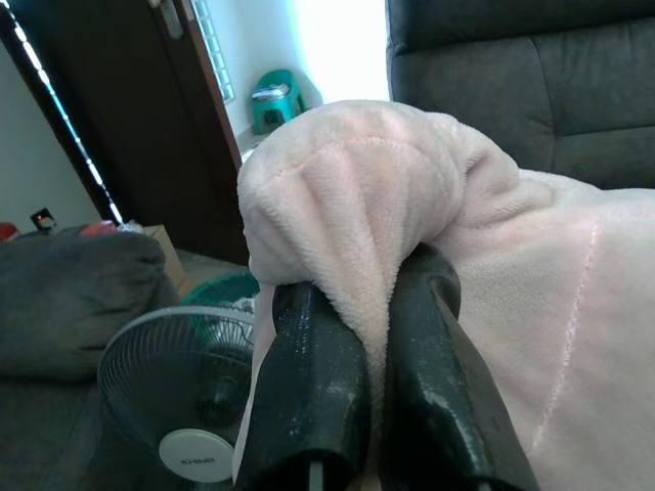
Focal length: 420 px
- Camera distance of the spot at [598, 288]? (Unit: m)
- 0.099 m
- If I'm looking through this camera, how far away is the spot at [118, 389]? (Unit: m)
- 0.535 m
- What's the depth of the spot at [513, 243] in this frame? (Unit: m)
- 0.107 m
